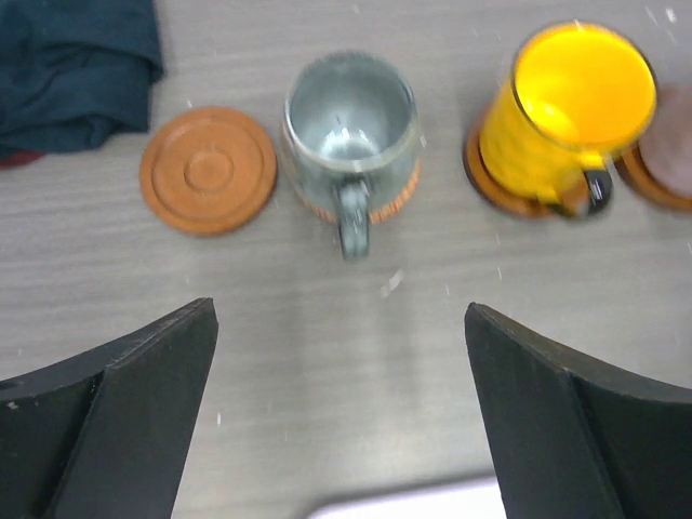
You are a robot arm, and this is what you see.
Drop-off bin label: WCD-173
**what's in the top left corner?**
It's a dark blue cloth, bunched or folded up.

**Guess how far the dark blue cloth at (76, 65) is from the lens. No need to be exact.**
~330 mm.

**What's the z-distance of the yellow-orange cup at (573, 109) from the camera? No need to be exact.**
~301 mm.

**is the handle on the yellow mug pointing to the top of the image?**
No, the yellow mug's handle points toward the bottom of the image.

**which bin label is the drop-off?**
WCD-173

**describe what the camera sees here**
Two dark gripper fingers point at a grey wood-look surface with mugs on round brown coasters, an empty coaster and a dark folded cloth.

